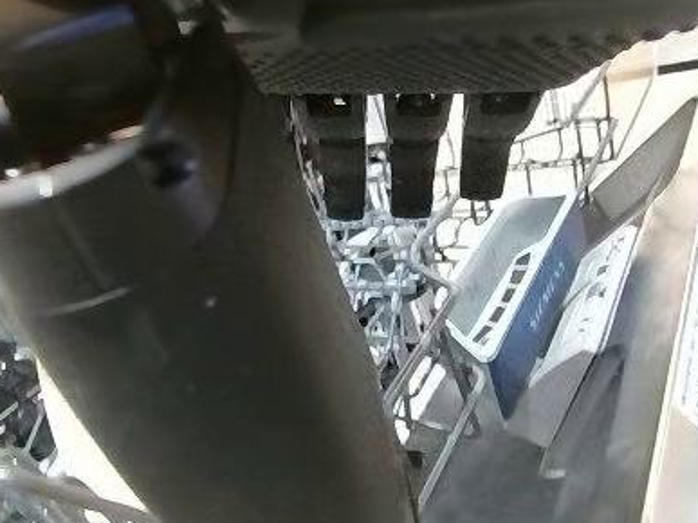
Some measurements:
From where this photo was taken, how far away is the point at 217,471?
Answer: From where the picture was taken, the point at 217,471 is about 69 millimetres away.
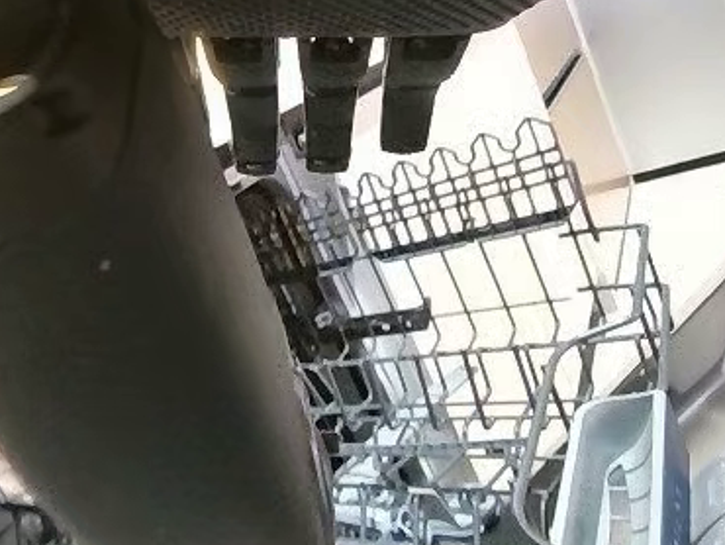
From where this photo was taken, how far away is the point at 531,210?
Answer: From where the picture was taken, the point at 531,210 is about 540 millimetres away.
